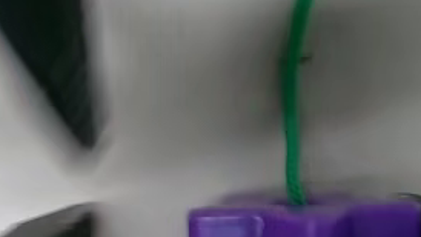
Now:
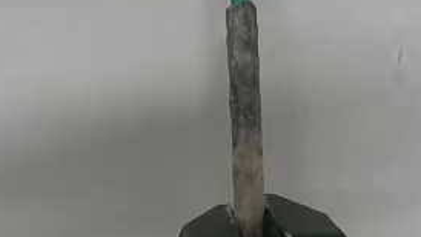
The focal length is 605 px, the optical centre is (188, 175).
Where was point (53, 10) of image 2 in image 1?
[178, 193]
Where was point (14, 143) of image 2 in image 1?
out of view
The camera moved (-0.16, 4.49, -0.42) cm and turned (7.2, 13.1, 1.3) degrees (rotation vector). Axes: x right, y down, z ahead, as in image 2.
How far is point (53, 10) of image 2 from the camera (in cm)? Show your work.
Same point in image 1: (178, 193)
Lens distortion: small
Corrected for the turn = (178, 193) rotated by (-7.2, -13.1, -1.3) degrees = (37, 274)
Shift in y = 274 - 10 = 264 px
Pixels from centre = 274 - 175 = 99 px
Depth = (focal length * move down - pixels from centre * move ahead) / shift = (605 * 4.49 - 99 * (-0.42)) / 264 = (2716.45 - (-41.58)) / 264 = 2758.03 / 264 = 10.4 cm
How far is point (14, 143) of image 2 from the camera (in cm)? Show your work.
Same point in image 1: out of view, so can't triangulate
Estimated depth ≈ 10.2 cm
